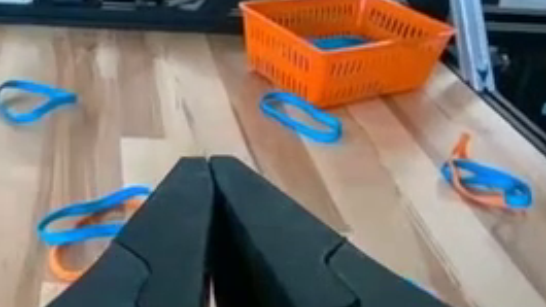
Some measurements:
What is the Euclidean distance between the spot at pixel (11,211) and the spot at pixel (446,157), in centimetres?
Close to 30.6cm.
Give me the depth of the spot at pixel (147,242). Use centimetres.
Close to 7.4cm.
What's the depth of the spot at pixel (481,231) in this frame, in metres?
It's roughly 0.437m from the lens.
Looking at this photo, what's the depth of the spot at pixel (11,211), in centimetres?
Roughly 36.9cm.
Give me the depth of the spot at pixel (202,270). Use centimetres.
Looks like 6.9cm.
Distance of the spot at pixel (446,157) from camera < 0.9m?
Yes
